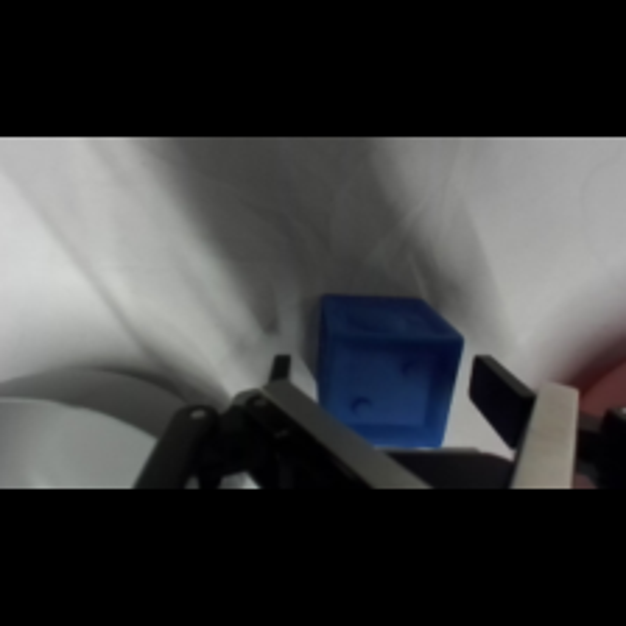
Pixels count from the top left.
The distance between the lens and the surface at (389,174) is 6.5 in.
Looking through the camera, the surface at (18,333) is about 7.4 in away.
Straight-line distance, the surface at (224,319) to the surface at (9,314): 4.6 in.
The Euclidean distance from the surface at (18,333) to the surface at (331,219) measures 7.2 in.
